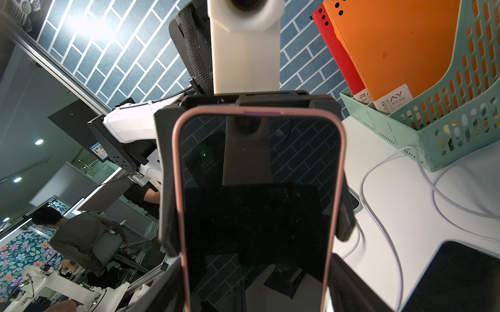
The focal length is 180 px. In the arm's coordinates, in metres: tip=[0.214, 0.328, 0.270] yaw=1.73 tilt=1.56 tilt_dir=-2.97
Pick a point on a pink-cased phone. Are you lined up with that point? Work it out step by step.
Pink-cased phone: pixel (211, 109)
Spot straight below the gripper: (251, 259)
Offset right in the image ≈ 0.033 m, after correcting for the viewing angle (in raw pixels, the point is left of the landing spot)
Offset up in the image ≈ 0.007 m
Image right, in the arm's axes = (cos(yaw), sin(yaw)) = (cos(1.73), sin(1.73)) = (-0.159, 0.987)
Image up, in the arm's axes = (-sin(yaw), cos(yaw)) = (-0.987, -0.159)
Move = offset right × image right + offset up × image up = 0.033 × (-0.159, 0.987) + 0.007 × (-0.987, -0.159) = (-0.012, 0.031) m
New position = tip + move = (0.214, 0.328) + (-0.012, 0.031) = (0.202, 0.359) m
Length of the move = √((-0.012)² + 0.031²) = 0.033 m
Lined up (within 0.02 m)? 0.033 ≥ 0.02, so no
